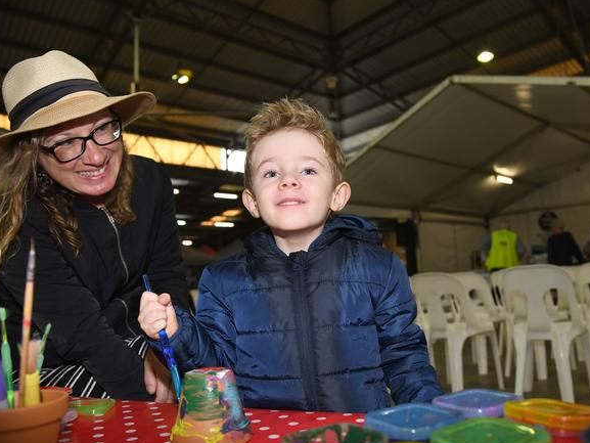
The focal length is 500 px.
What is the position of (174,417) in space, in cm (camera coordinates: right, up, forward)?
(-22, -35, 88)

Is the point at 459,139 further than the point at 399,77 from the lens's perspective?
No

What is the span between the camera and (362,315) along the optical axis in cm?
133

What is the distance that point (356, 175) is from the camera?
8426mm

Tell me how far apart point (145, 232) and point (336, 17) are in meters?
11.2

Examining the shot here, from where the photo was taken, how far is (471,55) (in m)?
11.9

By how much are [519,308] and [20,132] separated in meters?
3.58

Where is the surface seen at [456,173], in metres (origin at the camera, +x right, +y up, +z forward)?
(3.12, 0.93, 9.68)

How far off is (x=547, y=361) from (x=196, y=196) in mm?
12452

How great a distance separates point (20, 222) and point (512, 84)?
666 cm

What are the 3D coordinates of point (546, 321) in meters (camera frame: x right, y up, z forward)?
(1.79, -0.71, 3.54)

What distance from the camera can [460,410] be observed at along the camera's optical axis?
0.60 metres

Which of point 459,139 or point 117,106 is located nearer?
point 117,106

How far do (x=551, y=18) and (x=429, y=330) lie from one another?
8806 millimetres

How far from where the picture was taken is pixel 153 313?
0.97 meters

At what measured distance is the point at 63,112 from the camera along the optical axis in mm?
1427

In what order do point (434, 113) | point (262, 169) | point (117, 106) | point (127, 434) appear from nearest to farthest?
1. point (127, 434)
2. point (262, 169)
3. point (117, 106)
4. point (434, 113)

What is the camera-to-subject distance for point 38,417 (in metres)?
0.57

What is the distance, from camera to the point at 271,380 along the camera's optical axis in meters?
1.28

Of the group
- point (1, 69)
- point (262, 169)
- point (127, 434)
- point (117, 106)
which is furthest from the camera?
point (1, 69)

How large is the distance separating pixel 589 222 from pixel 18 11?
13.0 meters

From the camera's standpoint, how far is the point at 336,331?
1300mm

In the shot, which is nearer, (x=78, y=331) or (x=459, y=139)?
(x=78, y=331)
